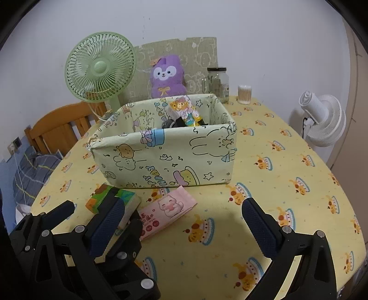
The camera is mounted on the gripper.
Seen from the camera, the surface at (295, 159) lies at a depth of 21.9 cm.
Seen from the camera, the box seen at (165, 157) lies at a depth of 17.0 cm.
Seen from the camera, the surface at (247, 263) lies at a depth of 11.0 cm.
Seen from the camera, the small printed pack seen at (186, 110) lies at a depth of 23.3 cm.
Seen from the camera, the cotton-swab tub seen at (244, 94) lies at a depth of 45.7 cm.
